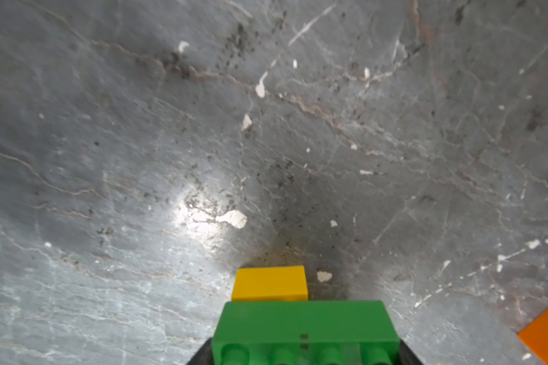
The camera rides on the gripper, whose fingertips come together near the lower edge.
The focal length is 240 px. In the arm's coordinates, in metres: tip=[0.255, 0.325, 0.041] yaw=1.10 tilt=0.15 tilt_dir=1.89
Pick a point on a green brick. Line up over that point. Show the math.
Green brick: pixel (304, 321)
Where the gripper would land: (310, 350)
Error right in the image ≈ -0.002 m
Error up in the image ≈ 0.008 m
Image right, in the arm's axes = (cos(yaw), sin(yaw)) = (cos(1.10), sin(1.10)) = (0.454, 0.891)
Image up, in the arm's axes = (-sin(yaw), cos(yaw)) = (-0.891, 0.454)
Move = error right × image right + error up × image up = -0.002 × (0.454, 0.891) + 0.008 × (-0.891, 0.454) = (-0.008, 0.002) m
Goal = tip + move = (0.255, 0.325) + (-0.008, 0.002) = (0.247, 0.327) m
Distance to move = √((-0.008)² + 0.002²) = 0.008 m
Lined up already (within 0.02 m)? 0.008 < 0.02, so yes
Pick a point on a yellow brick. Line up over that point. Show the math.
Yellow brick: pixel (270, 283)
Where the gripper would land: (310, 350)
Error right in the image ≈ -0.016 m
Error up in the image ≈ 0.013 m
Image right, in the arm's axes = (cos(yaw), sin(yaw)) = (cos(1.10), sin(1.10)) = (0.454, 0.891)
Image up, in the arm's axes = (-sin(yaw), cos(yaw)) = (-0.891, 0.454)
Move = error right × image right + error up × image up = -0.016 × (0.454, 0.891) + 0.013 × (-0.891, 0.454) = (-0.019, -0.008) m
Goal = tip + move = (0.255, 0.325) + (-0.019, -0.008) = (0.236, 0.317) m
Distance to move = √((-0.019)² + (-0.008)²) = 0.021 m
Lined up already (within 0.02 m)? 0.021 ≥ 0.02, so no
